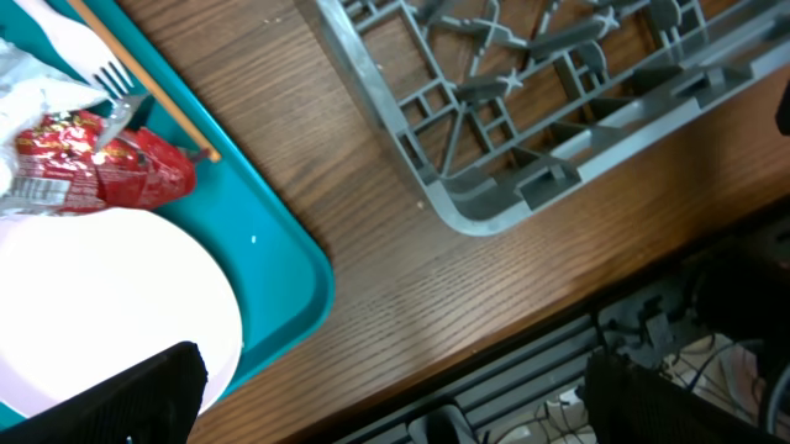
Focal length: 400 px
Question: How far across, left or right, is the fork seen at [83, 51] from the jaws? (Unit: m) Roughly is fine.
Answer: Left by 0.19 m.

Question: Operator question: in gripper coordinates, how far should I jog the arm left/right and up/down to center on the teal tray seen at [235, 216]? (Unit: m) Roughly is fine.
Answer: Left by 0.11 m, down by 0.05 m.

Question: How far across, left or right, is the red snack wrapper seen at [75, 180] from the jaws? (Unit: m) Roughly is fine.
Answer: Left by 0.20 m.

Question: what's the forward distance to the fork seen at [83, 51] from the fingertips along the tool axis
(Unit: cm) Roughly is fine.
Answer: 19 cm.

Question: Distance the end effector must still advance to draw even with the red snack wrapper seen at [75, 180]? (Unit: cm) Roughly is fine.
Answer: 16 cm.

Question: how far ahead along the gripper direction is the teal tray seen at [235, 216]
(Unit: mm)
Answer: 187 mm.

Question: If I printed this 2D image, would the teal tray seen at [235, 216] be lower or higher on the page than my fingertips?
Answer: Higher.

